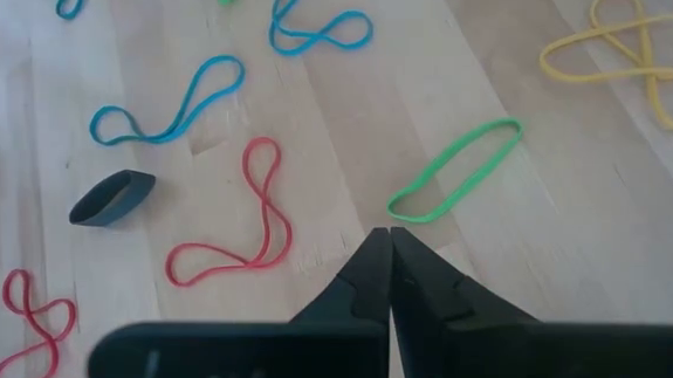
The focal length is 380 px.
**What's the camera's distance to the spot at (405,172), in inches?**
8.1 in

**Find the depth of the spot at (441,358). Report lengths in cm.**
6.0 cm

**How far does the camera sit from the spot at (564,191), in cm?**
17.8 cm

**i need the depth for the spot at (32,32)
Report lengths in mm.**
358 mm

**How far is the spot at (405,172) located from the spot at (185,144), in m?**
0.154 m

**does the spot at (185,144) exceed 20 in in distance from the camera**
no

